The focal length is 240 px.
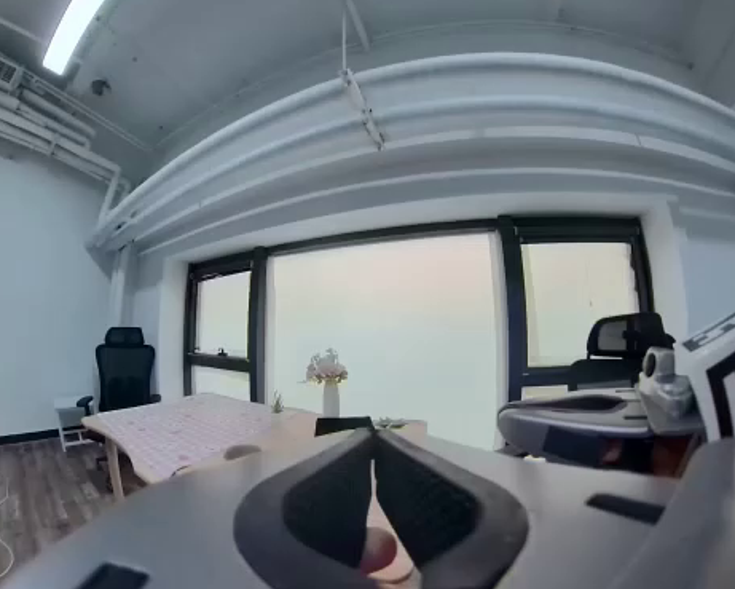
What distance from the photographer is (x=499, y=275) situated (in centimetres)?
127.2

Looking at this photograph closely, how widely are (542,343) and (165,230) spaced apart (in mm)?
3008

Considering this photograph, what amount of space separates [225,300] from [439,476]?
2237 millimetres

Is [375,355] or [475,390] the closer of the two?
[475,390]

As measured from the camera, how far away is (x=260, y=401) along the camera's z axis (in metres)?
1.597

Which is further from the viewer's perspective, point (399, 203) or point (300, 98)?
point (399, 203)

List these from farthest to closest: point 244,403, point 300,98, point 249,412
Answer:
point 244,403 → point 249,412 → point 300,98

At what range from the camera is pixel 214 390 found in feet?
6.012

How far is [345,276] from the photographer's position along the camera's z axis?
62.94 inches

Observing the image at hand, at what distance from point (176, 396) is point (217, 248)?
142.2 centimetres

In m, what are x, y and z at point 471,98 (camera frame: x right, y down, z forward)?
(0.400, -0.781, 0.767)

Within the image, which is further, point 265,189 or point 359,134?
point 265,189

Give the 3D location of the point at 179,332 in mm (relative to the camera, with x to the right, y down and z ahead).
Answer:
(-1753, 333, 1904)

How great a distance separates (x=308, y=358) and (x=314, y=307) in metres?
0.356

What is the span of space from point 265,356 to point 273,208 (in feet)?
3.468

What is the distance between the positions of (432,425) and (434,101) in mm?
1614

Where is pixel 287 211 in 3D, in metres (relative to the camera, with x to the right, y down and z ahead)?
(-0.485, -0.509, 1.405)

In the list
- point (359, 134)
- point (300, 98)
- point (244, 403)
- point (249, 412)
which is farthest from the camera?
point (244, 403)

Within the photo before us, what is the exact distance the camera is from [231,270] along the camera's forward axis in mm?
1872

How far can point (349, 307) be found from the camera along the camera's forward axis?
1.554 m

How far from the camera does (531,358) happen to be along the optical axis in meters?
1.137

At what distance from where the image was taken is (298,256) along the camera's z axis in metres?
1.747

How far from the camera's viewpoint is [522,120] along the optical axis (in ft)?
2.647
